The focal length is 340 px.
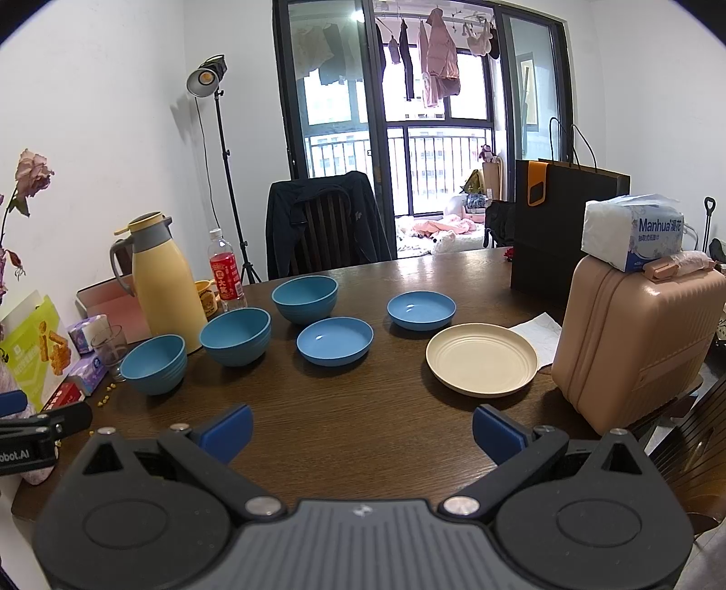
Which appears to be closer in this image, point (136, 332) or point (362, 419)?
point (362, 419)

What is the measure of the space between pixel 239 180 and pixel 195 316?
1514 millimetres

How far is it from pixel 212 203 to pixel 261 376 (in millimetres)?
1642

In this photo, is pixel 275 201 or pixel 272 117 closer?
pixel 275 201

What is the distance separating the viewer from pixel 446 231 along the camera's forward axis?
341.1 centimetres

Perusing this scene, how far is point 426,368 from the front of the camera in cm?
60.0

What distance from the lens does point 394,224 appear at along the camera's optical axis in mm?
2383

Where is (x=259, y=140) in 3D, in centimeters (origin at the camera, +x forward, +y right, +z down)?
(181.8, -67.5, -115.9)

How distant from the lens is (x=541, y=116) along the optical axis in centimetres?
258.6

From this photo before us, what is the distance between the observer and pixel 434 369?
568 millimetres

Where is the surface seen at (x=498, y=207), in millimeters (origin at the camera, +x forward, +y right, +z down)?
(2290, 992, -877)

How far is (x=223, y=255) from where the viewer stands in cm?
72.0

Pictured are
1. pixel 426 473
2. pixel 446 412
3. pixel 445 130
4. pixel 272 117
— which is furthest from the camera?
pixel 445 130

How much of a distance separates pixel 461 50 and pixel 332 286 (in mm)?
4155

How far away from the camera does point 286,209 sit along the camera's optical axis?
1469 millimetres

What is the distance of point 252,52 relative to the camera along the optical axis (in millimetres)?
1532

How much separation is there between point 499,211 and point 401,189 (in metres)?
1.904
